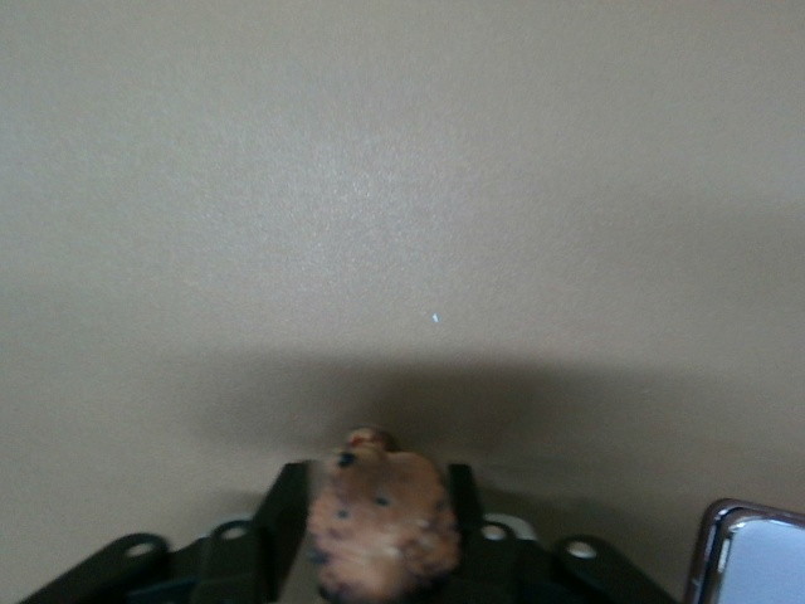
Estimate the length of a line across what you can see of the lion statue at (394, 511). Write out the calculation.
Real span ≈ 3.3 cm
Edges: (307, 530), (451, 500)
Span in pixels = √((451 − 307)² + (530 − 500)²) = 147 px
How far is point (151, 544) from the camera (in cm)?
11.0
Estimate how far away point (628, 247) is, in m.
0.163
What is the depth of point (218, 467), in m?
0.165
